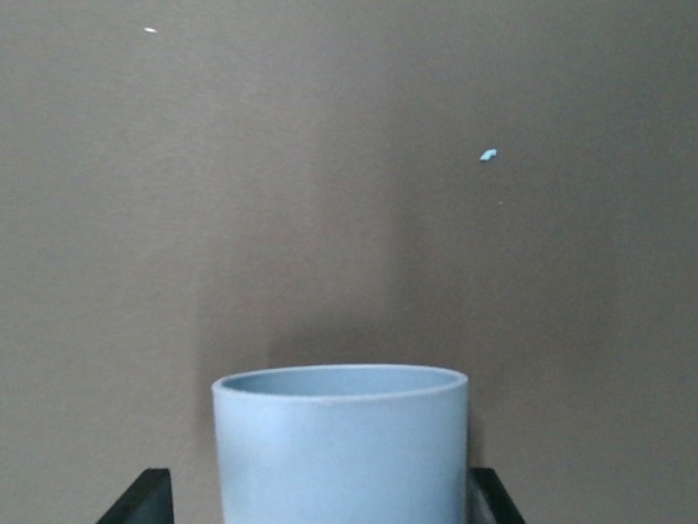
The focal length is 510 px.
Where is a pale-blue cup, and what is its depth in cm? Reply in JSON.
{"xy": [344, 456], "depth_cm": 12.3}
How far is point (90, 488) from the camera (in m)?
0.189
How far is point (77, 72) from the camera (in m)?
0.210
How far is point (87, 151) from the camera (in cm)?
20.6
